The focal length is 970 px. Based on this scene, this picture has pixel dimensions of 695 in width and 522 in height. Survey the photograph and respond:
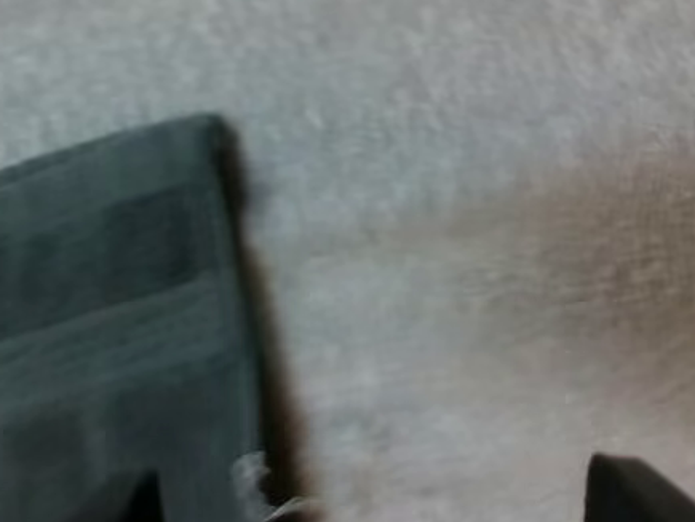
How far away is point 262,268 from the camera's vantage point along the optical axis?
0.288m

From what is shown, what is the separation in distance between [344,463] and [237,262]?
0.067 metres

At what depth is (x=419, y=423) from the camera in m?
0.271

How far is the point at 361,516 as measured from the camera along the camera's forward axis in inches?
10.77

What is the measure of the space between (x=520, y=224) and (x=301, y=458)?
0.300ft

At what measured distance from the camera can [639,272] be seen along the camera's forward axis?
10.16 inches

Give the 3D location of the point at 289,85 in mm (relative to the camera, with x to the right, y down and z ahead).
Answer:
(-17, -52, 290)

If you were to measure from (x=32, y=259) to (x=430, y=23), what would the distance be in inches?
5.66

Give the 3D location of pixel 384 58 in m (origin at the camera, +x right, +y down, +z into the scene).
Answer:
(0.010, -0.058, 0.282)

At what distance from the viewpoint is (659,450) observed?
10.00 inches

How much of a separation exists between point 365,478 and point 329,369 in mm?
32

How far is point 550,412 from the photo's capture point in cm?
26.2

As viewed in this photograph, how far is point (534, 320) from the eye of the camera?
0.265 m

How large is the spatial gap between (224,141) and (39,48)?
0.239ft

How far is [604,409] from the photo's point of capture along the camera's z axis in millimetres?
258

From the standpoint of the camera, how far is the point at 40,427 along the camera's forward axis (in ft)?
0.991

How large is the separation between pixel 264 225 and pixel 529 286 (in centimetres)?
8.0

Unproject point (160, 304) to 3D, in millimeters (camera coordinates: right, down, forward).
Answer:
(-57, 13, 295)
